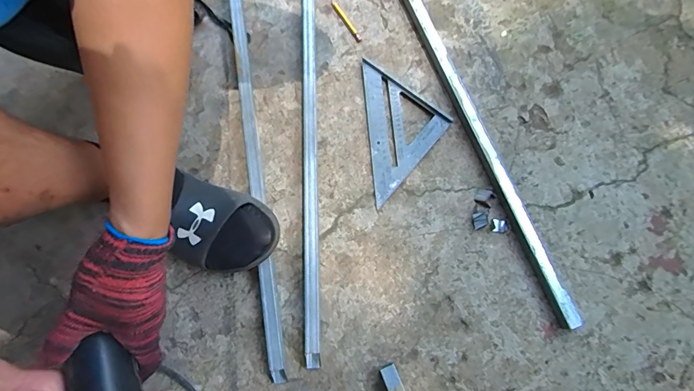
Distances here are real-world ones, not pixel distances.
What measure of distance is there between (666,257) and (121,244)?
66.4 centimetres

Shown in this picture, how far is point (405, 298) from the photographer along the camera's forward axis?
0.523 m

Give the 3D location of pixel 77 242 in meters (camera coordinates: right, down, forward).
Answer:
(-0.395, 0.069, 0.555)

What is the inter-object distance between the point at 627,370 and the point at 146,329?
0.569 meters

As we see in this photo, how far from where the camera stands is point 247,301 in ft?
1.741

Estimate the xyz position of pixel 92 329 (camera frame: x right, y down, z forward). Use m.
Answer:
(-0.219, 0.115, 0.326)

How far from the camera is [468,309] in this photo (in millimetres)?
514

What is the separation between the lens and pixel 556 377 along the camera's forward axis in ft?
1.590

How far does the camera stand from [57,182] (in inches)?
13.49

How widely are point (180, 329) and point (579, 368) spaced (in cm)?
53.2

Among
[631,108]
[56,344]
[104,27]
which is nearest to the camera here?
[104,27]

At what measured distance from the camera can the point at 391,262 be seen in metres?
0.538

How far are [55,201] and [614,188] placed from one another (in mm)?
690

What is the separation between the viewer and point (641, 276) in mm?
514

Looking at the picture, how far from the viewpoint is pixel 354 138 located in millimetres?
593

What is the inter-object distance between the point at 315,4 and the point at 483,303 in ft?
1.839

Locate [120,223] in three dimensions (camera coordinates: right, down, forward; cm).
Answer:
(-19.1, 2.4, 31.9)

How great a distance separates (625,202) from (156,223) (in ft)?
1.995

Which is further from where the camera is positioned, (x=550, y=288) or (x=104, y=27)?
(x=550, y=288)

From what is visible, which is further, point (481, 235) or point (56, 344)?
point (481, 235)

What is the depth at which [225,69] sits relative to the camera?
0.634 m

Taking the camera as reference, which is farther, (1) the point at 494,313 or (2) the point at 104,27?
(1) the point at 494,313

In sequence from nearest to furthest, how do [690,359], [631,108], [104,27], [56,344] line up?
1. [104,27]
2. [56,344]
3. [690,359]
4. [631,108]
